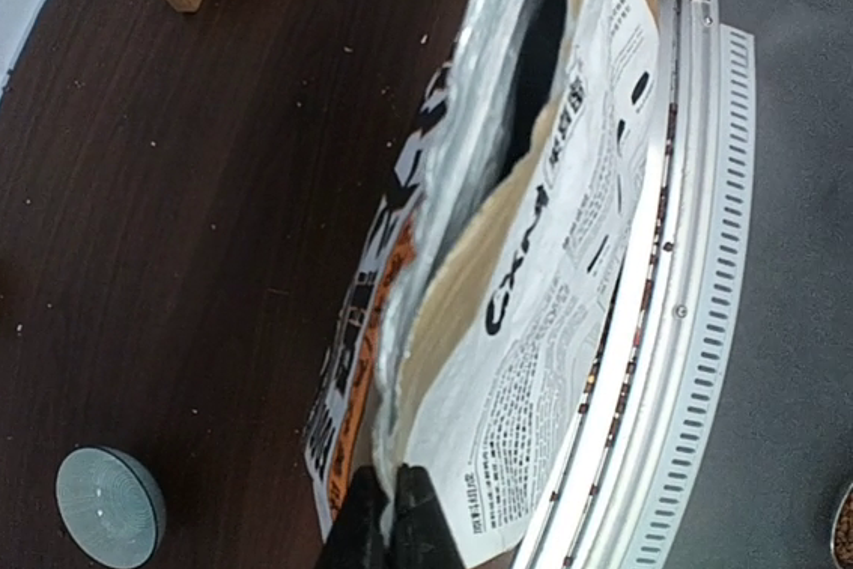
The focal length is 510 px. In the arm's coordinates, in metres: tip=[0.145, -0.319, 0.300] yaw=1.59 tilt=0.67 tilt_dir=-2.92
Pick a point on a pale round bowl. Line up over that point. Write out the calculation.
Pale round bowl: at (109, 497)
Where the gripper would land: (449, 383)
Error right in the picture ≈ -0.292 m
Error up in the picture ≈ -0.123 m
Picture right, in the arm's axes = (cos(yaw), sin(yaw)) = (cos(1.59), sin(1.59)) = (-0.019, 1.000)
Picture up, in the arm's axes = (-sin(yaw), cos(yaw)) = (-1.000, -0.019)
Move = error right × picture right + error up × picture up = -0.292 × (-0.019, 1.000) + (-0.123) × (-1.000, -0.019) = (0.129, -0.290) m
Goal = tip + move = (0.145, -0.319) + (0.129, -0.290) = (0.274, -0.609) m
Distance to move = √(0.129² + (-0.290)²) = 0.317 m
Lined up to begin with (within 0.02 m)? 0.317 ≥ 0.02, so no
